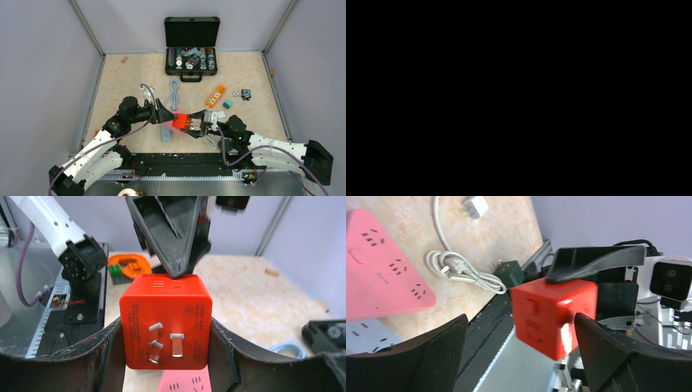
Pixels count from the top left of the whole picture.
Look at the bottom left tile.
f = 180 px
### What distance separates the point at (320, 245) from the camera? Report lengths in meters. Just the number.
0.628

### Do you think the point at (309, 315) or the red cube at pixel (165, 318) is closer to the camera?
red cube at pixel (165, 318)

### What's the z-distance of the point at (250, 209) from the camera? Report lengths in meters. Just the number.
0.737

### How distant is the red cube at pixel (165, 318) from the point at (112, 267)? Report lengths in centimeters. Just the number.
46.8

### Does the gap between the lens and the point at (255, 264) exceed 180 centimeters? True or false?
False

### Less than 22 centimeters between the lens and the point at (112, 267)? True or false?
False

